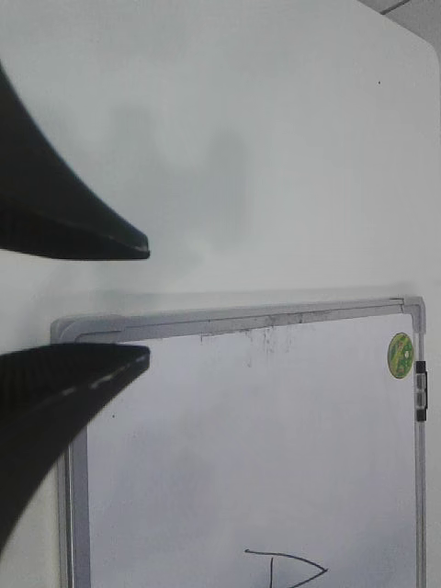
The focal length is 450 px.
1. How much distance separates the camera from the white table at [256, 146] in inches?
The camera is 16.2 inches from the white table at [256, 146].
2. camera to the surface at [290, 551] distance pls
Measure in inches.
Roughly 17.2 inches.
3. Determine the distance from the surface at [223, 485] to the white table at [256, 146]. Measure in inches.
They're about 11.8 inches apart.
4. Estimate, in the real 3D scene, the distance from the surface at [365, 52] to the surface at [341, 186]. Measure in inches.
Close to 6.2 inches.
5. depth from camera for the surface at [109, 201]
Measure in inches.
12.9 inches.
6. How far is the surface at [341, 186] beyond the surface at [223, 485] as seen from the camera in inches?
Close to 3.9 inches.
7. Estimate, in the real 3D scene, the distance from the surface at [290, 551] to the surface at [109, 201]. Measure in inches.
My estimate is 14.3 inches.
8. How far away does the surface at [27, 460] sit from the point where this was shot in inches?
Somewhere near 2.6 inches.
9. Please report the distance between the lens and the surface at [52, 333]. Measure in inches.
Close to 12.0 inches.
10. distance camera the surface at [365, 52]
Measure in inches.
Roughly 20.0 inches.
